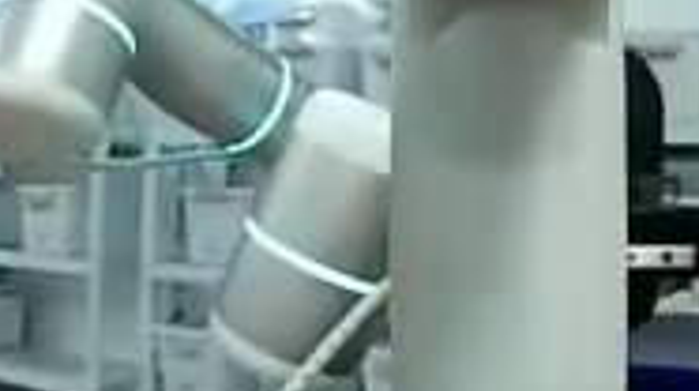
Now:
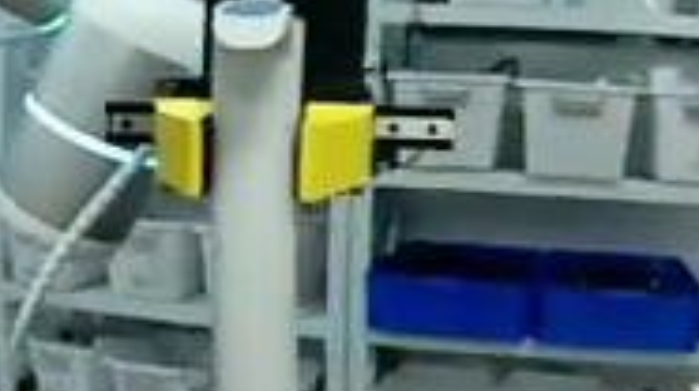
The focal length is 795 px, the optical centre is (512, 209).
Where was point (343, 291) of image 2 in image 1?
out of view
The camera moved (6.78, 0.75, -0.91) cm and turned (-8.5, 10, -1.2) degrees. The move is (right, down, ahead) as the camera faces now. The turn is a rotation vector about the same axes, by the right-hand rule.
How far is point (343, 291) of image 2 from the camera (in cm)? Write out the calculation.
Same point in image 1: out of view, so can't triangulate
Depth by eye ≈ 203.4 cm
